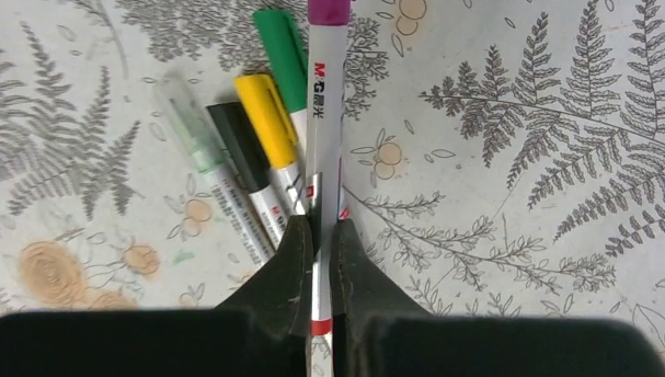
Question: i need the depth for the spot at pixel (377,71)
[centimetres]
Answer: About 19.1cm.

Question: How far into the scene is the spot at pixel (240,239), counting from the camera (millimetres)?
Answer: About 226mm.

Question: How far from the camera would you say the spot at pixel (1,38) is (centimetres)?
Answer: About 21.5cm.

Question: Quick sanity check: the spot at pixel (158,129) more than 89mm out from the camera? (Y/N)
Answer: Y.

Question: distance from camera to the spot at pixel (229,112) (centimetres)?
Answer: About 19.9cm.

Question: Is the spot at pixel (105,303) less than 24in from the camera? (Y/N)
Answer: Y.

